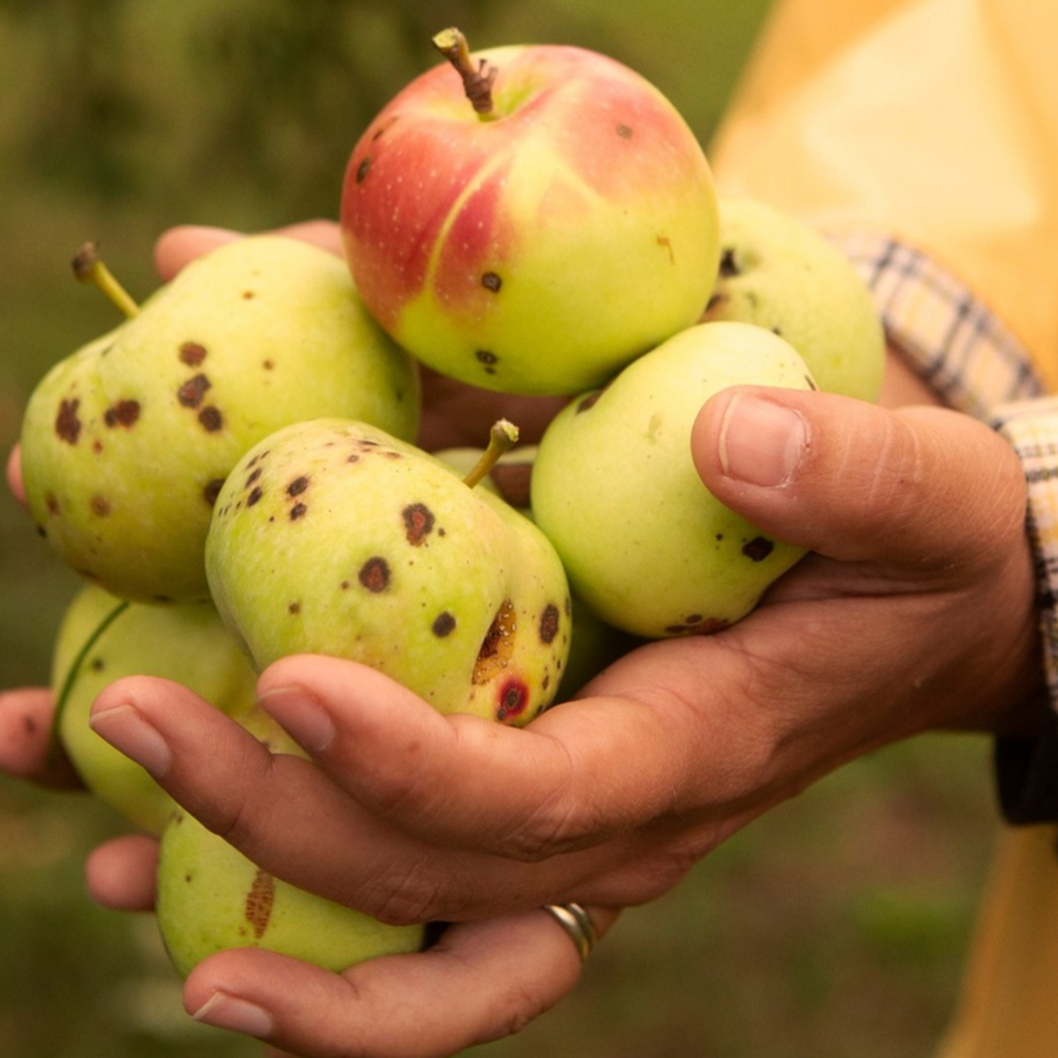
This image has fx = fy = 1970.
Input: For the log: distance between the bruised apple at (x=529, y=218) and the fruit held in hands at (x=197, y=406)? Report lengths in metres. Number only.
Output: 0.067
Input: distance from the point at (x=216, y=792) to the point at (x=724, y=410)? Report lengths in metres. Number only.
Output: 0.102
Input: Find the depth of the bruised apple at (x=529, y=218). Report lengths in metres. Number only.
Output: 0.339
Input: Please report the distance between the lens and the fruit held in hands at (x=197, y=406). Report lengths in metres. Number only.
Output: 0.348
